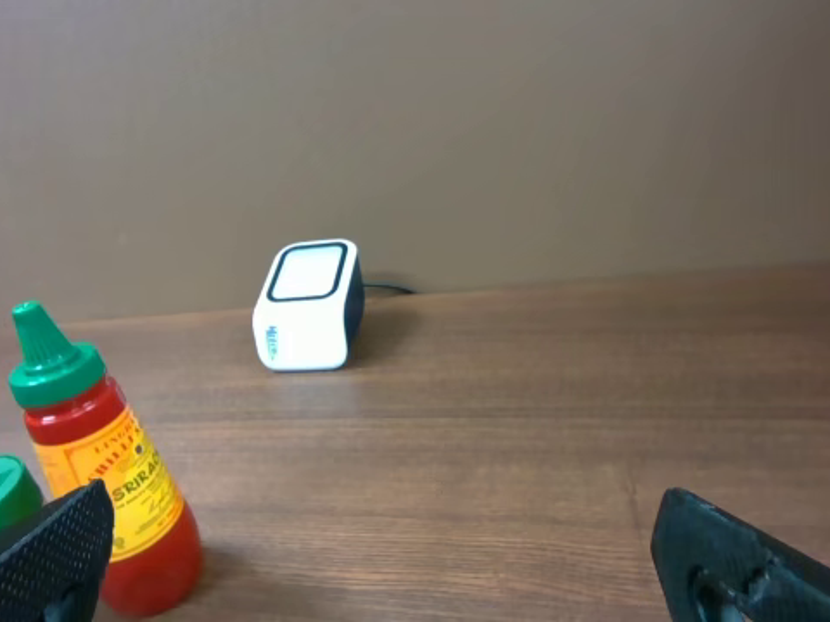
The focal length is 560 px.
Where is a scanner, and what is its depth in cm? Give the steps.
Location: (306, 306)
Endpoints: (256, 304), (363, 304)
Span in the image = 363 - 256 = 107 px
True span ≈ 10.1 cm
Depth = focal length * true span / span in the image = 560 * 10.1 / 107 = 52.9 cm
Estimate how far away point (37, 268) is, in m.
0.723
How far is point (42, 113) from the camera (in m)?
0.623
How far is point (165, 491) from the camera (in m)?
0.297
